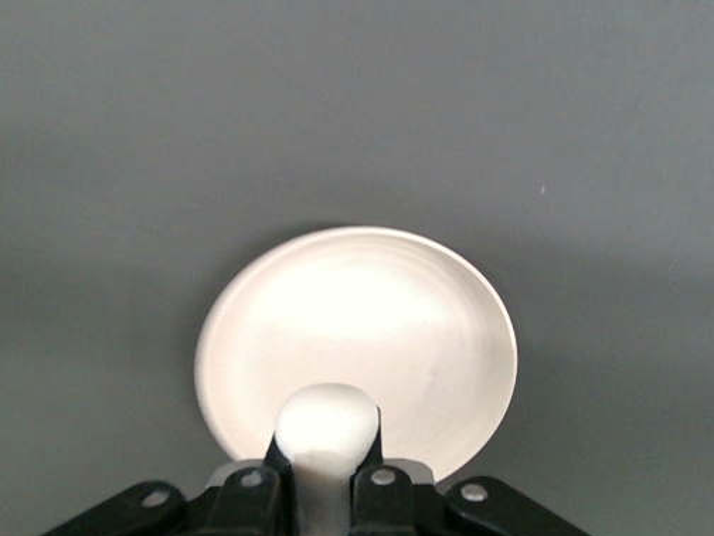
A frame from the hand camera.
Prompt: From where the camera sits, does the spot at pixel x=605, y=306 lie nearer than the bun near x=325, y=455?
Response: no

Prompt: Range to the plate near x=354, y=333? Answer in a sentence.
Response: From the viewpoint of this photo, the plate near x=354, y=333 is 14.3 in away.

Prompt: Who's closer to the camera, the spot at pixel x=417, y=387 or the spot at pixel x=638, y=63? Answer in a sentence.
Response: Weighing the spot at pixel x=417, y=387 against the spot at pixel x=638, y=63 for camera distance, the nearer is the spot at pixel x=638, y=63.

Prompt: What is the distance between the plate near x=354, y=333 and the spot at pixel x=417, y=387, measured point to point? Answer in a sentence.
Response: Going straight from the plate near x=354, y=333 to the spot at pixel x=417, y=387 covers 2.4 in.

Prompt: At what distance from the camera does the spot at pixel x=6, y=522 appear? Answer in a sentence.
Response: The camera is separated from the spot at pixel x=6, y=522 by 16.0 in.

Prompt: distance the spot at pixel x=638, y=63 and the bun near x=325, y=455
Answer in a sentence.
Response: The bun near x=325, y=455 lies at a distance from the spot at pixel x=638, y=63 of about 12.0 in.

